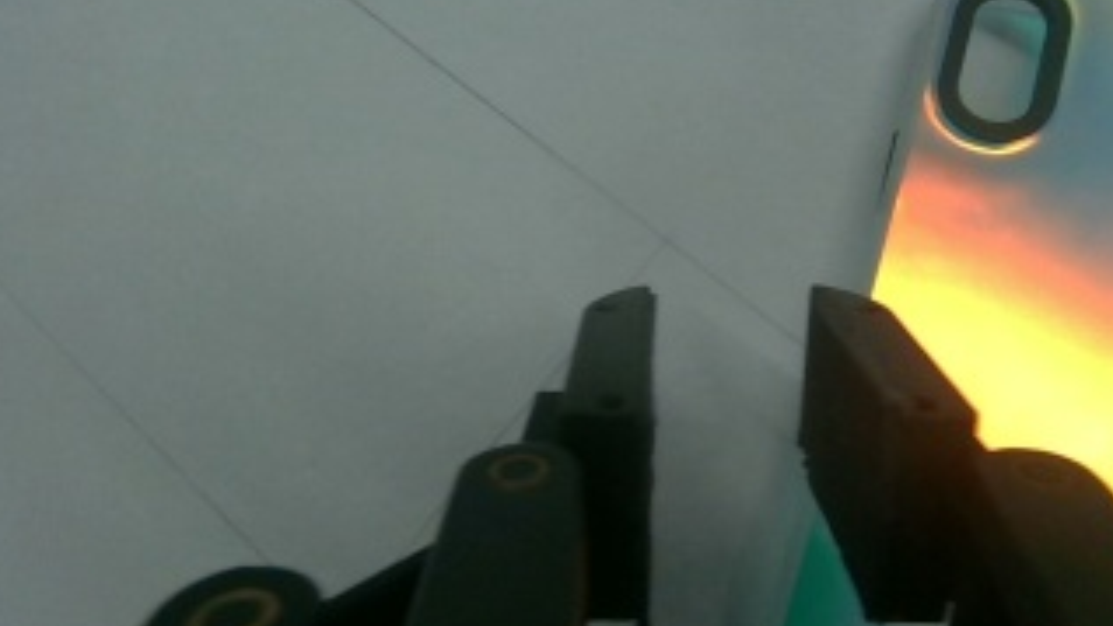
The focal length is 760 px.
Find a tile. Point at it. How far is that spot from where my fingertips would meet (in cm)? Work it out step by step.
Where the fingertips would meet: pixel (720, 358), depth ≈ 11.2 cm
Tile: pixel (292, 243), depth ≈ 15.0 cm
Ahead = object depth − fingertip depth = 15.0 − 11.2 = 3.8 cm
Right of the fingertips ≈ -8.2 cm
Down from the fingertips ≈ -2.1 cm
Straight-line distance = √(ahead² + right² + down²) = √(3.8² + (-8.2)² + (-2.1)²) = 9.3 cm
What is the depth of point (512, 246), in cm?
14.5
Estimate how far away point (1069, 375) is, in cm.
12.5
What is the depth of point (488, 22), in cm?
15.4
